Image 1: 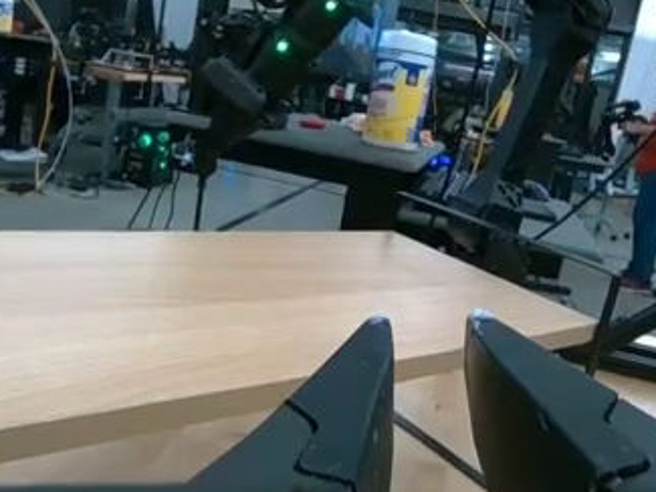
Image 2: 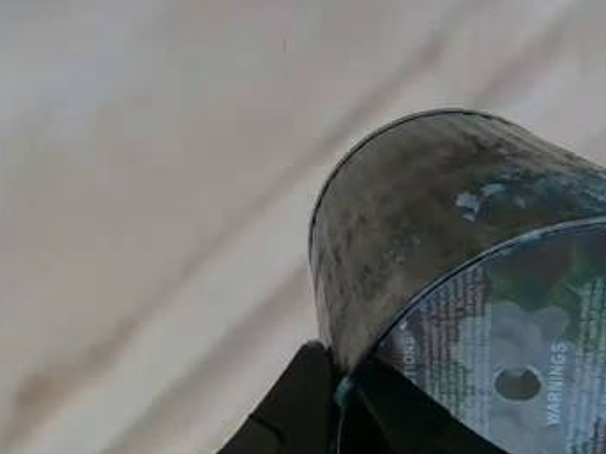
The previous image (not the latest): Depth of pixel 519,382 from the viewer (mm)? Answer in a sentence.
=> Its depth is about 79 mm.
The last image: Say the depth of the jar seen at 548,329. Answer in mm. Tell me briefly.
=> Around 121 mm.
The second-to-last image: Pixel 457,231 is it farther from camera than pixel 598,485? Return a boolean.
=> true
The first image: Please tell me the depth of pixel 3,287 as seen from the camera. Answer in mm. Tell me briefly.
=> Estimated at 290 mm.
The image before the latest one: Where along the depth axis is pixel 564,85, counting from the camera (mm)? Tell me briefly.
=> 706 mm or so.
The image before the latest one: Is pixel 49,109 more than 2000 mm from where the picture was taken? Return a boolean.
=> true
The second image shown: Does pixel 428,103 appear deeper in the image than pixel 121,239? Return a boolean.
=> true
